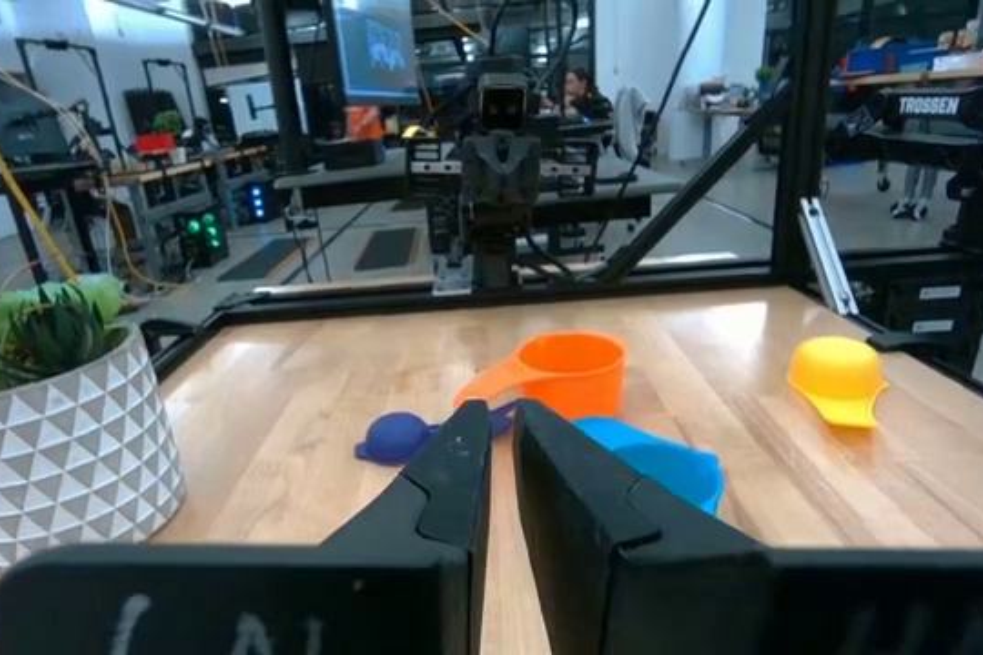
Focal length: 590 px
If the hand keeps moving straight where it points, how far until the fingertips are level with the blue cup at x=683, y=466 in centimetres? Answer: 20.0 cm.
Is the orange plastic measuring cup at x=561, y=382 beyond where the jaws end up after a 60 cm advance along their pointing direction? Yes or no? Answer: No.
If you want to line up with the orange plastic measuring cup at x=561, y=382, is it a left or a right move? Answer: Right.
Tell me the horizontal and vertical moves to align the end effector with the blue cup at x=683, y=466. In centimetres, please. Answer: 13.0 cm right, then 13.5 cm down.
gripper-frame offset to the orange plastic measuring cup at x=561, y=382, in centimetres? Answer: 7.5 cm right, then 12.6 cm down, then 29.6 cm forward.
